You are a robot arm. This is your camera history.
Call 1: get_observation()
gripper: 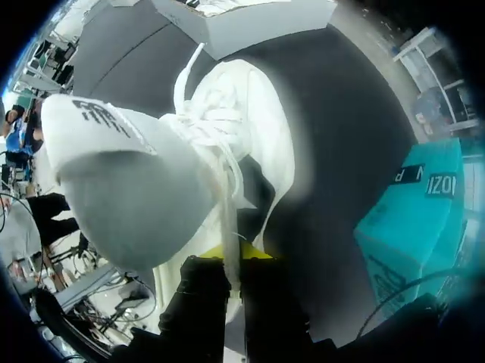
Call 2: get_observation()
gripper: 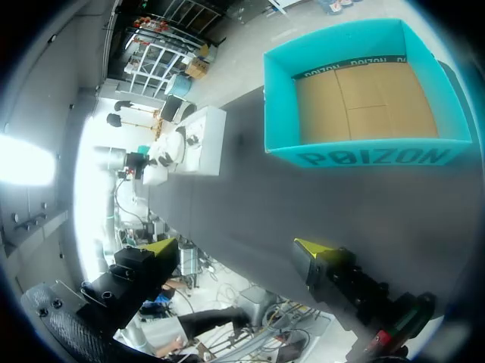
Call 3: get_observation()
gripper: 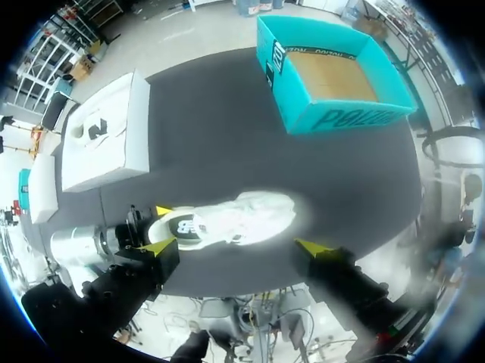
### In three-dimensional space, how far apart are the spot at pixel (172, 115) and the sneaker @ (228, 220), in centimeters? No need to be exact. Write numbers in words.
Thirty-one centimetres.

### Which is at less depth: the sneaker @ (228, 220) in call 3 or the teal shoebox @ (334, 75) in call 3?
The sneaker.

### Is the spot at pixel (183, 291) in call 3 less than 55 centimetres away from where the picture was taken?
Yes.

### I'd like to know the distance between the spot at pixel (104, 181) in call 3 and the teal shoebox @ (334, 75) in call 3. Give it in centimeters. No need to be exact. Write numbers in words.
Seventy-six centimetres.

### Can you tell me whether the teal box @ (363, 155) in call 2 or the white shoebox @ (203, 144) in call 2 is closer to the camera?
The teal box.

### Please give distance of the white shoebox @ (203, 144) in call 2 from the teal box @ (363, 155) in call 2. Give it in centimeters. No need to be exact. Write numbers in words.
Fifty-four centimetres.

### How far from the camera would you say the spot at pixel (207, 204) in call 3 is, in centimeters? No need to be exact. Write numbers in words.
Thirty-six centimetres.

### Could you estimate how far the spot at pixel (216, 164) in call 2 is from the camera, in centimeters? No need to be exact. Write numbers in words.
Sixty-six centimetres.

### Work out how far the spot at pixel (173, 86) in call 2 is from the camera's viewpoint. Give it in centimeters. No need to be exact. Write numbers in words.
Two hundred ninety-eight centimetres.

